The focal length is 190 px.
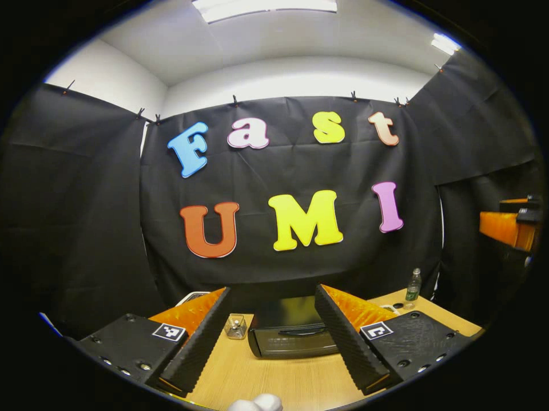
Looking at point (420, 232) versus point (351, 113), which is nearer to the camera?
point (420, 232)

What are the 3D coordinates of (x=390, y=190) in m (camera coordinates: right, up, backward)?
(0.597, 0.088, -0.797)

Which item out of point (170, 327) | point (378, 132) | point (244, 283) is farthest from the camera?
point (378, 132)

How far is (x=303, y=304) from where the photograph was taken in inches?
18.70

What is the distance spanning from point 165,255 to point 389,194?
3.824ft

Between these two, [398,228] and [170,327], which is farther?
[398,228]

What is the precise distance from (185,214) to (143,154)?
1.592 ft

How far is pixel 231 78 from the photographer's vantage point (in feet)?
3.734

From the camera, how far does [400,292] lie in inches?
24.26

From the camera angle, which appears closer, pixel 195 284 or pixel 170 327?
pixel 170 327

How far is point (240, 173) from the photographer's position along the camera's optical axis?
0.850 m

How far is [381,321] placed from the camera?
63 mm

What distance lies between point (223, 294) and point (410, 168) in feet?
3.655

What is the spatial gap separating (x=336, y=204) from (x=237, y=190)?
47.1cm

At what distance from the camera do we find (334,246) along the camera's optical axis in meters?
0.772

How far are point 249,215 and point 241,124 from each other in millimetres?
563

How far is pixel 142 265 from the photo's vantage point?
661mm

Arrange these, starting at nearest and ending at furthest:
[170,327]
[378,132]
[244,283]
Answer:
[170,327], [244,283], [378,132]

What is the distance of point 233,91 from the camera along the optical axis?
1107 millimetres

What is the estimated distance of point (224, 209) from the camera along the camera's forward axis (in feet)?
2.652

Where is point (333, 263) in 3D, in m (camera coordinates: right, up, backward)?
(0.267, -0.296, -0.753)

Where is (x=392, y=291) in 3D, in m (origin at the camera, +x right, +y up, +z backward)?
(0.643, -0.528, -0.732)

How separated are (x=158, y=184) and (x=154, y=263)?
46.1 cm
